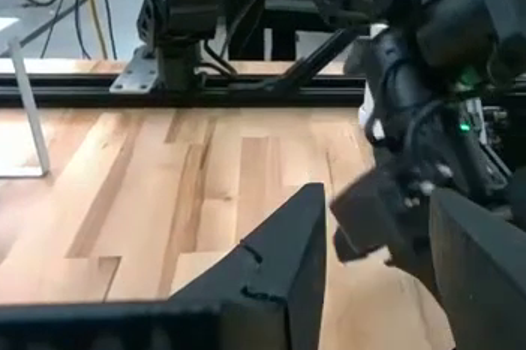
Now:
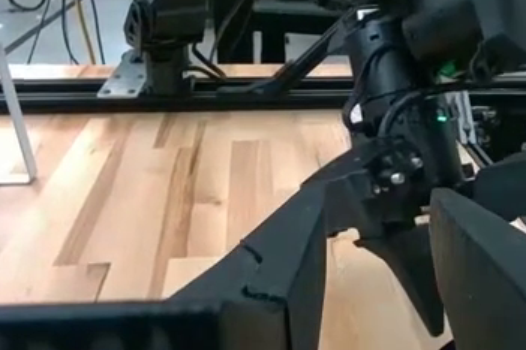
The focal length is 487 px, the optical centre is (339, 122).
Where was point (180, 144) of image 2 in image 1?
[191, 140]
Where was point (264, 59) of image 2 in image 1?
[275, 55]
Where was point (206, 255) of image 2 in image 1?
[215, 250]
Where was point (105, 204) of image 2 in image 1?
[116, 198]
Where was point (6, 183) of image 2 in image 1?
[20, 176]
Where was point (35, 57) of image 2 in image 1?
[48, 51]
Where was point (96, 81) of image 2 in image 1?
[108, 76]
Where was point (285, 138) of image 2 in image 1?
[295, 135]
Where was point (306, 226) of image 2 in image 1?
on the gripper
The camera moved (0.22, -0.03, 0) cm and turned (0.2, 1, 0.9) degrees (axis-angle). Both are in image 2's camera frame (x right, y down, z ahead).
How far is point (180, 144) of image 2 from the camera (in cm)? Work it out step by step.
Same point in image 1: (191, 140)
Lens distortion: small
Corrected for the turn = (191, 140) rotated by (-0.2, -1, -0.9) degrees = (182, 144)
Shift in x = 182 − 180 = 2 px, too small to triangulate
Depth ≈ 55.4 cm
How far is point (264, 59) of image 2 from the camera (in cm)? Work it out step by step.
Same point in image 1: (275, 55)
Lens distortion: small
Corrected for the turn = (275, 55) rotated by (-0.2, -1, -0.9) degrees = (265, 58)
Shift in x = 265 − 264 = 1 px, too small to triangulate
Depth ≈ 100.0 cm
